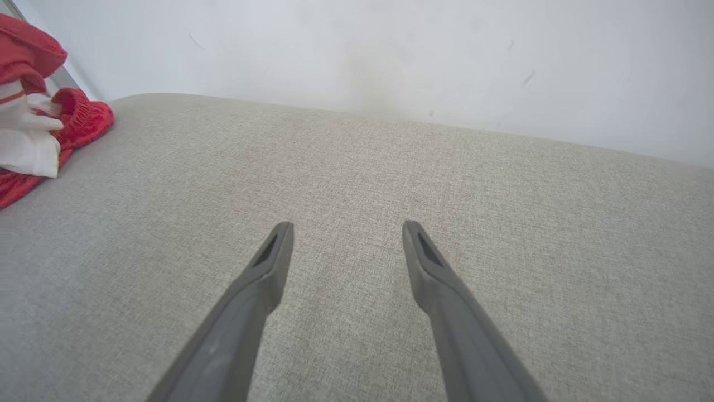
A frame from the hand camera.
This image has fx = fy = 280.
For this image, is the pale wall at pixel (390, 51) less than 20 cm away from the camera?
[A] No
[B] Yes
A
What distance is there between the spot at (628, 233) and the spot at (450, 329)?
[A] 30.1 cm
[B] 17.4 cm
B
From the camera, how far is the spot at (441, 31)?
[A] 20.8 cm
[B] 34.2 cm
B
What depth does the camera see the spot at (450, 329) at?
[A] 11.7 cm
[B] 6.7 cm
B
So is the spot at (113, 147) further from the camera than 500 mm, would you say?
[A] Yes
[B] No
B
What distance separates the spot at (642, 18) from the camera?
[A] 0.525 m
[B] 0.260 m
B
